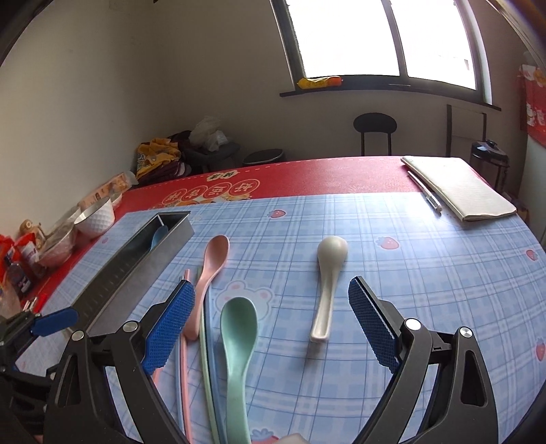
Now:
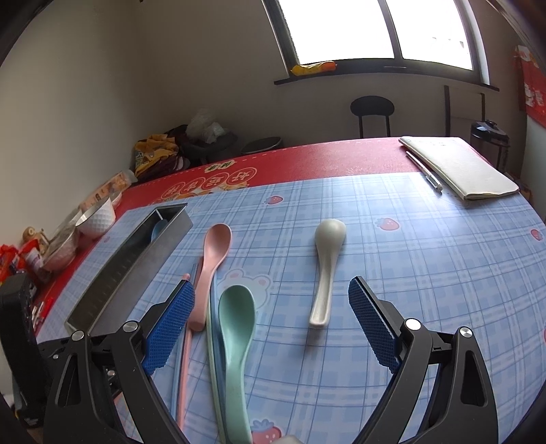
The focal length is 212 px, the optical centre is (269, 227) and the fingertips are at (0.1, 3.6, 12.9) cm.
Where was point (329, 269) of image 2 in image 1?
[330, 285]
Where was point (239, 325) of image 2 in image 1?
[241, 337]
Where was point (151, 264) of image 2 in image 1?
[151, 270]
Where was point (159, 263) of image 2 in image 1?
[159, 269]
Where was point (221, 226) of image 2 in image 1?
[220, 238]
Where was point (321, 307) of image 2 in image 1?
[322, 322]
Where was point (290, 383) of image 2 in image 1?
[290, 394]
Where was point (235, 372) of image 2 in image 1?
[237, 382]
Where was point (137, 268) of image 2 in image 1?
[136, 273]
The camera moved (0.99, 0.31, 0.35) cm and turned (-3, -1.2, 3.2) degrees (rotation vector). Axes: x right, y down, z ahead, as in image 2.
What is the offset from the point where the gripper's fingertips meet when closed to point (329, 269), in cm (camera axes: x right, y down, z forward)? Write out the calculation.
Match in image 1: (330, 285)
Lens distortion: small
Without the rotation = (330, 285) rotated by (3, 1.2, -3.2) degrees = (337, 270)
Parallax in x = 337 - 329 = 8 px, too small to triangulate
Depth ~ 19.7 cm
Right of the camera ~ 5.9 cm
Down from the camera ~ 4.1 cm
From the fingertips = (right, down, depth) - fingertips = (5.9, 4.1, 19.7) - (0.1, 3.6, 12.9) = (5.8, 0.5, 6.8) cm
Is that point where the fingertips would close? no
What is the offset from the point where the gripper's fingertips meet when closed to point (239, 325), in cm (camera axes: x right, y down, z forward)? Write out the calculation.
Match in image 1: (241, 337)
Lens distortion: significant, but it mostly cancels in the depth
Without the rotation = (241, 337) rotated by (3, 1.2, -3.2) degrees = (252, 324)
Parallax in x = 252 - 239 = 13 px
Pixels from centre = 252 - 269 = -17 px
Depth = (focal length * move right - pixels from centre * move ahead) / parallax = (212 * 0.99 - (-17) * 0.35) / 13 = (209.88 - (-5.95)) / 13 = 215.83 / 13 = 16.6 cm
Right of the camera ~ -2.5 cm
Down from the camera ~ 8.4 cm
From the fingertips = (right, down, depth) - fingertips = (-2.5, 8.4, 16.6) - (0.1, 3.6, 12.9) = (-2.6, 4.8, 3.7) cm
Is that point where the fingertips would close? no
